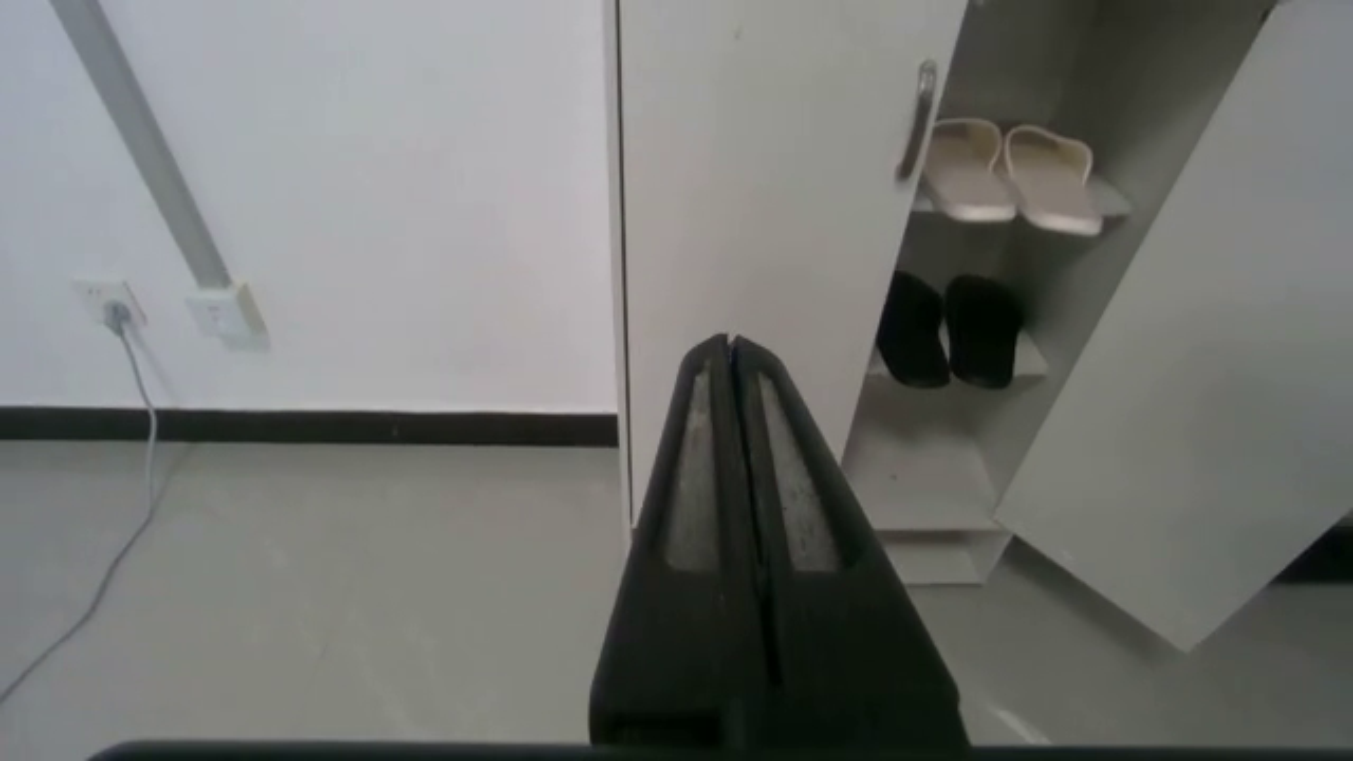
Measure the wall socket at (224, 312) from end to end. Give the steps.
Physical span ~ 7.8 cm
Opposite edges: (215, 290), (236, 339)
Apparent span = sqrt((236 - 215)**2 + (339 - 290)**2) = 53 px
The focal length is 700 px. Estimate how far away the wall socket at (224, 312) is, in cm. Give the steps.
Distance = focal length * physical span / apparent span = 700 * 7.8 / 53 = 103.0 cm
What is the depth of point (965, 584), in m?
1.014
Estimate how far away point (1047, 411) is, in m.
0.795
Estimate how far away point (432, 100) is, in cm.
79.2
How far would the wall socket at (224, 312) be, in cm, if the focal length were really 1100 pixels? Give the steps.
Distance = focal length * physical span / apparent span = 1100 * 7.8 / 53 = 161.9 cm
